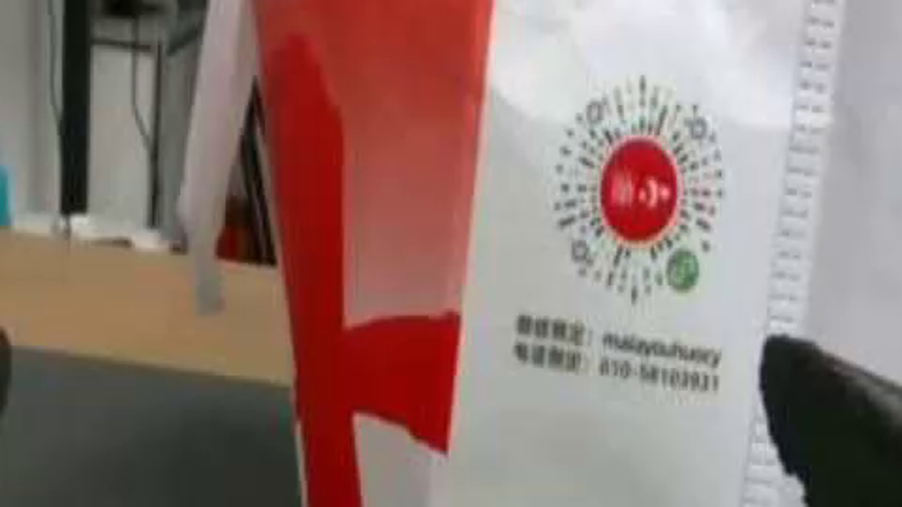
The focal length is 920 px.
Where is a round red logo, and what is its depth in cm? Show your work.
Position in the image: (639, 186)
Edge pixels: (600, 190), (681, 190)
Span in the image = 681 − 600 = 81 px
True span ≈ 2.2 cm
Distance = focal length × true span ÷ span in the image = 920 × 2.2 ÷ 81 = 25.0 cm
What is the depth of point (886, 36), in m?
0.234
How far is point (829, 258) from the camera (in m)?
0.246
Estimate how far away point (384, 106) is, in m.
0.261
